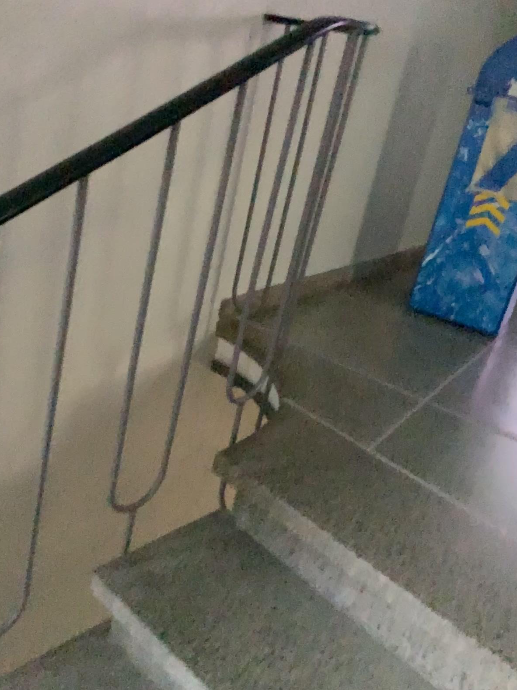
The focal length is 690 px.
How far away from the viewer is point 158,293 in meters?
2.02

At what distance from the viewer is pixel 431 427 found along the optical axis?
1.88m

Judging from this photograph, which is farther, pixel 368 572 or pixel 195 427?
pixel 195 427

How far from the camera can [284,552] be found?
4.89 ft

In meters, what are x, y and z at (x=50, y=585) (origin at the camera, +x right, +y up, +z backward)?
(-0.61, -0.70, -2.04)

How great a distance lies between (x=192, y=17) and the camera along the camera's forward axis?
1.64 meters

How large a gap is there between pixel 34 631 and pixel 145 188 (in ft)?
4.35

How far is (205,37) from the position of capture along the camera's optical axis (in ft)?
5.59

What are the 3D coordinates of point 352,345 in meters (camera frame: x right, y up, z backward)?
(0.31, 0.00, -2.28)

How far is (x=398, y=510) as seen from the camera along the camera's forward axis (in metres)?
1.47

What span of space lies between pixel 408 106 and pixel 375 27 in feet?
2.56

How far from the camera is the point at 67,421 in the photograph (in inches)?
72.6

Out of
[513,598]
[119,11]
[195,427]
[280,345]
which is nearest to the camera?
[513,598]

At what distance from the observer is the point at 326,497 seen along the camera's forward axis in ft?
4.79

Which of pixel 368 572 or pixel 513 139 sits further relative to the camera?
pixel 513 139

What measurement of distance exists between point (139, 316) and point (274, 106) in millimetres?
1041

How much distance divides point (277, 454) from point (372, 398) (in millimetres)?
465

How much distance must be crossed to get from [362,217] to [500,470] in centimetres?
145

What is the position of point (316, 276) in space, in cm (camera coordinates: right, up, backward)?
(23, 27, -278)

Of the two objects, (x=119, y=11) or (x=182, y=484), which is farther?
(x=182, y=484)

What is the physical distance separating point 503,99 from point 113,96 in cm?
156

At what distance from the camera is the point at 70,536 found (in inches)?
80.3

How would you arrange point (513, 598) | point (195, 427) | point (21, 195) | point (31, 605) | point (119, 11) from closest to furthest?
1. point (21, 195)
2. point (513, 598)
3. point (119, 11)
4. point (31, 605)
5. point (195, 427)
